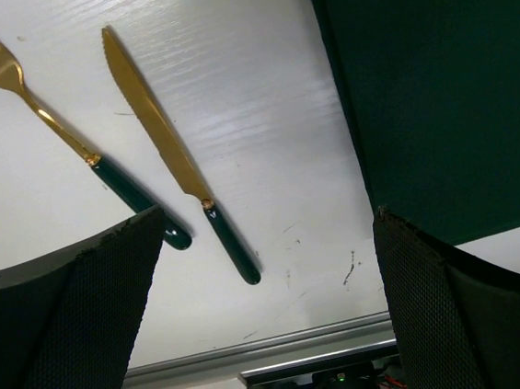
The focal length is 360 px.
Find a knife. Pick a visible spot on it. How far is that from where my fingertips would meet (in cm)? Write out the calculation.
Where the fingertips would meet: at (266, 212), depth ≈ 14.9 cm
Knife: at (131, 83), depth ≈ 18.4 cm
Forward = object depth − fingertip depth = 18.4 − 14.9 = 3.5 cm
Right of the fingertips ≈ -7.1 cm
Down from the fingertips ≈ -6.2 cm
Distance = √(forward² + right² + down²) = √(3.5² + (-7.1)² + (-6.2)²) = 10.1 cm
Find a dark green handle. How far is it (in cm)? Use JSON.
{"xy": [243, 262], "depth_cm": 25.8}
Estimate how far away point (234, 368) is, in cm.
36.1
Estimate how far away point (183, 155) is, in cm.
21.2
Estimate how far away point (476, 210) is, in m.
0.240
